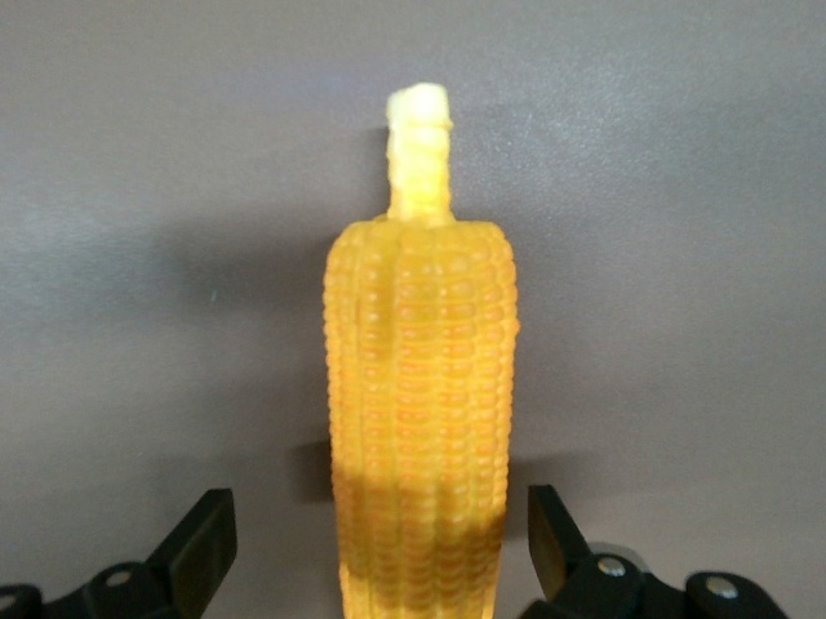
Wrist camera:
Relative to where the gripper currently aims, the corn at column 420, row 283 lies 11 mm right and 72 mm up.
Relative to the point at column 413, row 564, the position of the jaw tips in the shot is higher.
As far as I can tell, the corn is 112 mm from the camera.
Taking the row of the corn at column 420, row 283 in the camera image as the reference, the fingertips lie below it.
